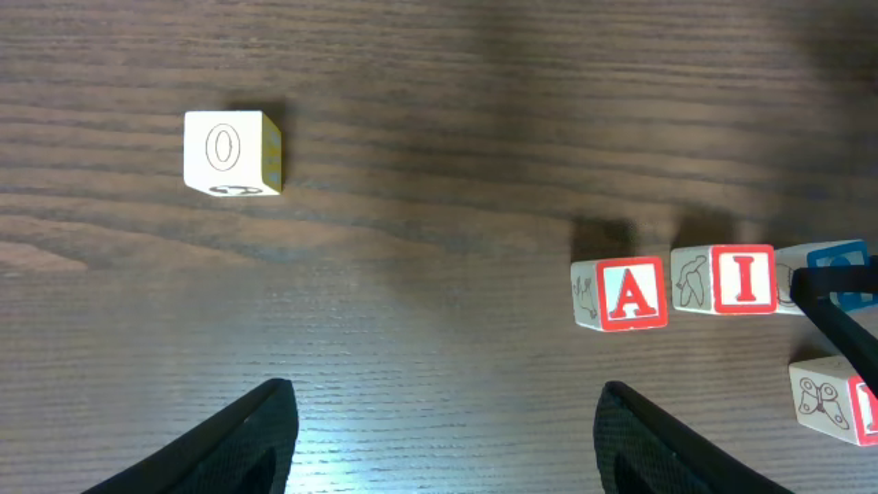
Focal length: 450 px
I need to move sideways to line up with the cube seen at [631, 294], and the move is 3.1 in to the right.
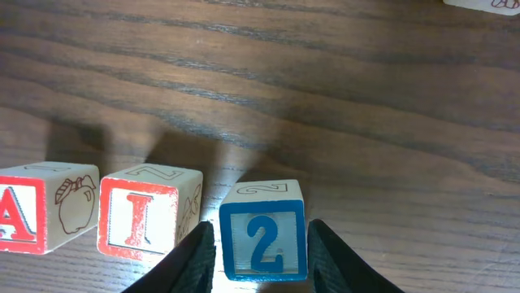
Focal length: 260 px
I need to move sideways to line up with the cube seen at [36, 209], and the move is 3.2 in to the left.
